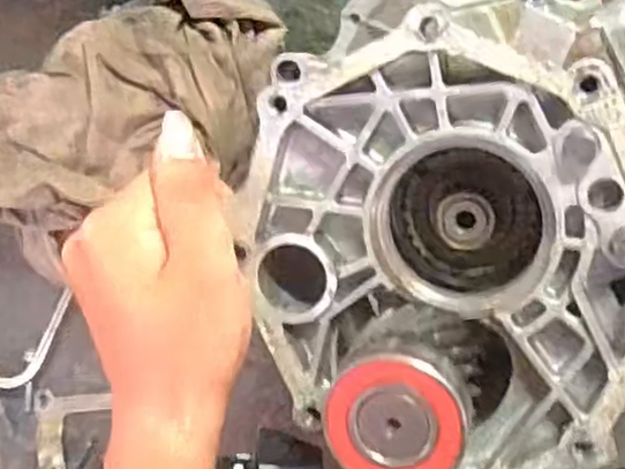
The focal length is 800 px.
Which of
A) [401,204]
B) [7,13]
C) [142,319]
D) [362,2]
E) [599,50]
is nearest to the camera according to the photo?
[599,50]

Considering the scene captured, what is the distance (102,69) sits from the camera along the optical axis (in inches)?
24.61

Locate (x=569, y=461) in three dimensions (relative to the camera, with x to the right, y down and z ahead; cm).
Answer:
(10.0, 8.8, 31.3)

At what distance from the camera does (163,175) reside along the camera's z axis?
32.2 centimetres

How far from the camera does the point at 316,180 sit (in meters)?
0.327

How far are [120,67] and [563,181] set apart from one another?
1.420ft

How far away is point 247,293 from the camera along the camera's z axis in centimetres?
32.8

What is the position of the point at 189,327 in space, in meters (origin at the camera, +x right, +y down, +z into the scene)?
(-0.047, 0.035, 0.311)

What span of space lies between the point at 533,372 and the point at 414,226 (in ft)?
0.268

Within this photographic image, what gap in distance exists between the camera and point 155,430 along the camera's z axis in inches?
12.65

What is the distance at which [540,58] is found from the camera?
285 mm

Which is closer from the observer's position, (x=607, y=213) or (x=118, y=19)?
(x=607, y=213)

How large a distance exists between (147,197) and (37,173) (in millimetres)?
356

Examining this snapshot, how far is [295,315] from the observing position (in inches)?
13.31

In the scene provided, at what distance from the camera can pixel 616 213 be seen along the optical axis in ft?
0.955

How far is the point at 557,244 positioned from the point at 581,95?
5.7 cm

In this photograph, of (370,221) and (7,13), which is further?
(7,13)

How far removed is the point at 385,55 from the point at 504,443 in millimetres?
164

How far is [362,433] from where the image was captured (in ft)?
0.931

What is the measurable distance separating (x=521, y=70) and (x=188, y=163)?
136 millimetres

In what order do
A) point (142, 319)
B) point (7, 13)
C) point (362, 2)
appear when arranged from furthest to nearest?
point (7, 13) > point (362, 2) > point (142, 319)

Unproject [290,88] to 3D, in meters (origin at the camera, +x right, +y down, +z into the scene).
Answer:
(-0.009, -0.058, 0.314)

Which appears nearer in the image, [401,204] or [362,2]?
[401,204]
